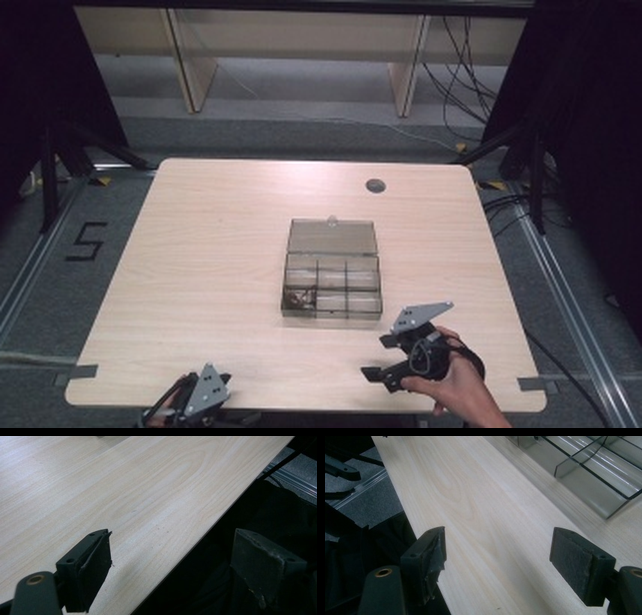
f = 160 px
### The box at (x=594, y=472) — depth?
~6.4 inches.

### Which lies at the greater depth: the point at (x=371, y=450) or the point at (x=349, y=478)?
The point at (x=371, y=450).

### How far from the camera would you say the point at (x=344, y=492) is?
~49.6 inches.

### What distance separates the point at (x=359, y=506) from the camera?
~46.9 inches.

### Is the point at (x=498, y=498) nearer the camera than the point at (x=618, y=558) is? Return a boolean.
False

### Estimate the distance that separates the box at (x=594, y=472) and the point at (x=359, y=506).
~57.3 inches.

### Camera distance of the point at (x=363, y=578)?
~10.1 inches.

